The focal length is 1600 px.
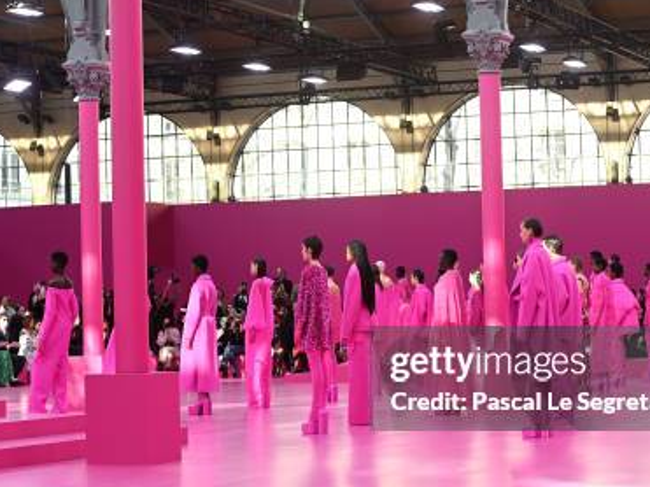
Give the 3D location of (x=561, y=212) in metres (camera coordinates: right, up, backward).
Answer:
(4.42, 0.57, -30.07)

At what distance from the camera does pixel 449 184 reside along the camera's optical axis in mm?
37159

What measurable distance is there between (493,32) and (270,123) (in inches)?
860

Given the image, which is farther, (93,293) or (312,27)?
(312,27)

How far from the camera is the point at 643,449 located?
1157 centimetres

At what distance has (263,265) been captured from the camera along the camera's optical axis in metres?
16.0

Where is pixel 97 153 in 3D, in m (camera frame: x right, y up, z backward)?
(-2.54, 1.01, -17.77)

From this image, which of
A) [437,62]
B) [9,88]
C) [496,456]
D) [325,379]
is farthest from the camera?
[437,62]

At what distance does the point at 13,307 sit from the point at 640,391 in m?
11.9

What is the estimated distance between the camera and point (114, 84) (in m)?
11.1

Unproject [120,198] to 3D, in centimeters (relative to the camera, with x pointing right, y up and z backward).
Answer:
(-142, 31, -1102)

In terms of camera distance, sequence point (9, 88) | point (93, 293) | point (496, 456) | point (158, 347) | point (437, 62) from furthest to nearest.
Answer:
point (437, 62)
point (9, 88)
point (158, 347)
point (93, 293)
point (496, 456)

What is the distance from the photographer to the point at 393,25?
35.1 meters

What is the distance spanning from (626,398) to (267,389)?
3.84 meters

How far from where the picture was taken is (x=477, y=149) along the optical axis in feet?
120

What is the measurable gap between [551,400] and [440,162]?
80.1ft

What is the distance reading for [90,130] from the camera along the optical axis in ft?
58.7

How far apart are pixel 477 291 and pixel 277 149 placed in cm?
2052

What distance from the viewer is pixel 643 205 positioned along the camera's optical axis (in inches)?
1165

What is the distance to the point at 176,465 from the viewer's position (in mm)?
10787

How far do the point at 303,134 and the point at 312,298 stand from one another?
82.4 feet

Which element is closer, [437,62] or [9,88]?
[9,88]

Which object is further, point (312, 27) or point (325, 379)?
point (312, 27)
